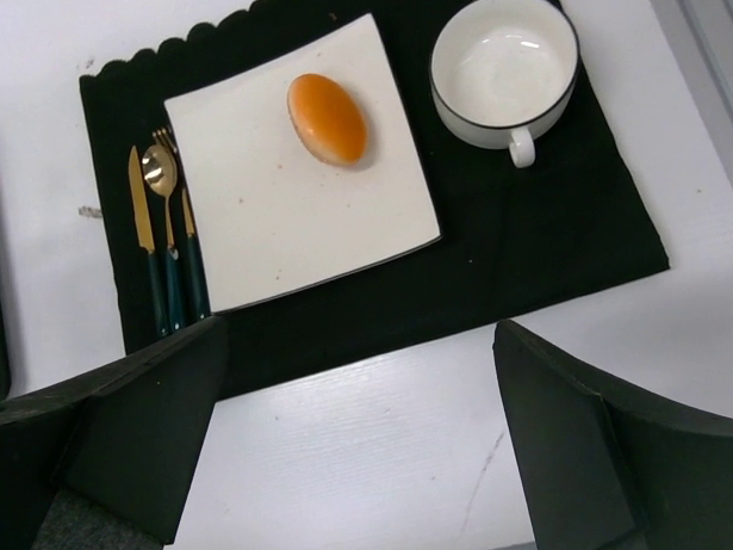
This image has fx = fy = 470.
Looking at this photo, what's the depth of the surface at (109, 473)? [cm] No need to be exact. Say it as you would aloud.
nine centimetres
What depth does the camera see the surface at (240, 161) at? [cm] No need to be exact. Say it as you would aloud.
forty-three centimetres
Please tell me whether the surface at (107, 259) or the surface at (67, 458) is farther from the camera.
the surface at (107, 259)
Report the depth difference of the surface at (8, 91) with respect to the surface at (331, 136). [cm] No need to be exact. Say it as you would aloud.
seventeen centimetres
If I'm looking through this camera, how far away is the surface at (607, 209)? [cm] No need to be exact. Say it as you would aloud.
thirty-four centimetres
